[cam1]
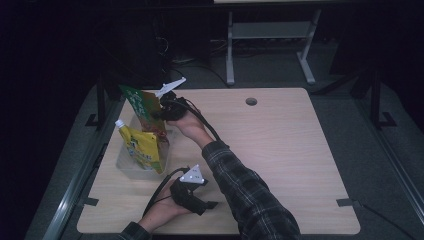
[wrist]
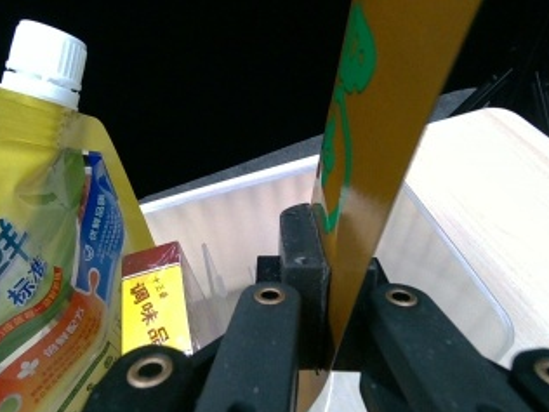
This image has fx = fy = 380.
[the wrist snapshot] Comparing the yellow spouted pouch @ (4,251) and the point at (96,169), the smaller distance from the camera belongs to the yellow spouted pouch @ (4,251).
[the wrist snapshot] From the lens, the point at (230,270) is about 263 mm away.
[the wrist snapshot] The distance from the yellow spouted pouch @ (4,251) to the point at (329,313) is 100 mm.
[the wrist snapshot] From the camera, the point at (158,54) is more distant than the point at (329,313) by 669 mm.
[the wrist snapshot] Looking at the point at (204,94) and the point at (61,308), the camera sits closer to the point at (61,308).
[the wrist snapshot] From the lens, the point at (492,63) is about 1137 mm away.
